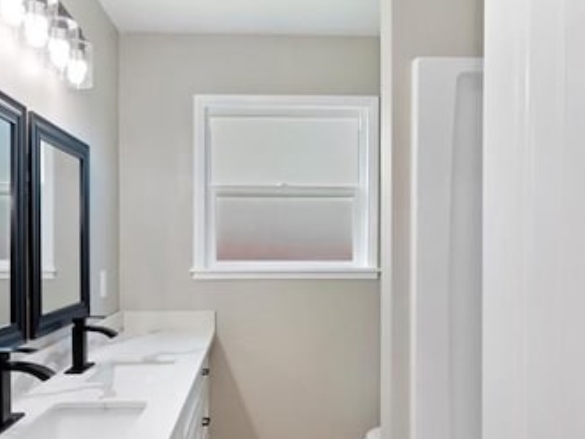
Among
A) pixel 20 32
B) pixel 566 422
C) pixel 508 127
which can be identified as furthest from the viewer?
pixel 20 32

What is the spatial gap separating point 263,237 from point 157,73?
1.07 m

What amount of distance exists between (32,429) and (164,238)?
165 centimetres

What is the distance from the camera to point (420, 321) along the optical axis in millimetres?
1770

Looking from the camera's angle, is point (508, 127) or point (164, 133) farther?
point (164, 133)

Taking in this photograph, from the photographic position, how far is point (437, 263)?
1782mm

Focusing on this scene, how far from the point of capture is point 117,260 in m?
2.96

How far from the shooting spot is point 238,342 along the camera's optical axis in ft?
9.85

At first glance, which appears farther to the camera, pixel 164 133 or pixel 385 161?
pixel 164 133

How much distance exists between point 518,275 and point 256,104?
7.95 feet

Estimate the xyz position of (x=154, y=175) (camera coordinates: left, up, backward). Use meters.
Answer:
(0.77, 0.24, -3.05)

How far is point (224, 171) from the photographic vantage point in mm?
3158

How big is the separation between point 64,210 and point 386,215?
125 cm

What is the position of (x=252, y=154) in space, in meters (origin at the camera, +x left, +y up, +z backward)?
(0.23, 0.36, -3.18)

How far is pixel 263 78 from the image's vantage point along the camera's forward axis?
10.2 ft

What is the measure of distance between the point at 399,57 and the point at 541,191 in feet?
4.03

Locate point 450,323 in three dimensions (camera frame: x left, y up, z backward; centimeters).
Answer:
(-49, -33, -177)

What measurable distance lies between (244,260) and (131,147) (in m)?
0.88

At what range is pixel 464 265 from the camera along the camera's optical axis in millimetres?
1793

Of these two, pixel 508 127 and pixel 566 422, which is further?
pixel 508 127

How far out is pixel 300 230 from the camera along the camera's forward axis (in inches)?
125

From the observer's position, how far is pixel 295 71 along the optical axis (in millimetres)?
3137

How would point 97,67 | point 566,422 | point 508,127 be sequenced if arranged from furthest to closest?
point 97,67 → point 508,127 → point 566,422
